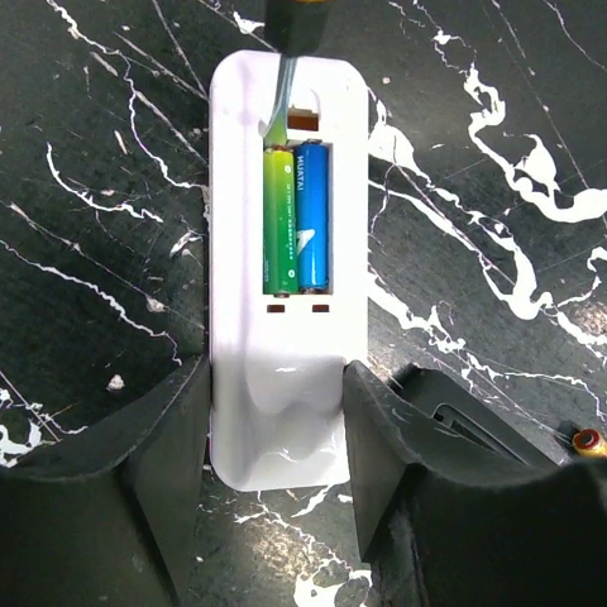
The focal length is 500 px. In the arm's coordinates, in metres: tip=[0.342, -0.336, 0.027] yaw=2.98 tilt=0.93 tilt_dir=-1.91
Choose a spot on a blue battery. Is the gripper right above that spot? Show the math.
Blue battery: pixel (311, 157)
Going straight down, the gripper lands at: (275, 372)
Error right in the image ≈ 0.009 m
Error up in the image ≈ 0.064 m
Image right, in the arm's axes = (cos(yaw), sin(yaw)) = (cos(2.98), sin(2.98)) = (-0.987, 0.161)
Image up, in the arm's axes = (-sin(yaw), cos(yaw)) = (-0.161, -0.987)
Move = error right × image right + error up × image up = 0.009 × (-0.987, 0.161) + 0.064 × (-0.161, -0.987) = (-0.019, -0.062) m
New position = tip + move = (0.342, -0.336) + (-0.019, -0.062) = (0.323, -0.398) m
Distance to move = √((-0.019)² + (-0.062)²) = 0.065 m
Lined up (within 0.02 m)? 0.065 ≥ 0.02, so no
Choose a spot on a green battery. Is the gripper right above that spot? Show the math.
Green battery: pixel (281, 281)
Going straight down, the gripper lands at: (275, 372)
Error right in the image ≈ 0.001 m
Error up in the image ≈ 0.027 m
Image right, in the arm's axes = (cos(yaw), sin(yaw)) = (cos(2.98), sin(2.98)) = (-0.987, 0.161)
Image up, in the arm's axes = (-sin(yaw), cos(yaw)) = (-0.161, -0.987)
Move = error right × image right + error up × image up = 0.001 × (-0.987, 0.161) + 0.027 × (-0.161, -0.987) = (-0.005, -0.026) m
New position = tip + move = (0.342, -0.336) + (-0.005, -0.026) = (0.337, -0.362) m
Distance to move = √((-0.005)² + (-0.026)²) = 0.026 m
Lined up (within 0.02 m)? 0.026 ≥ 0.02, so no
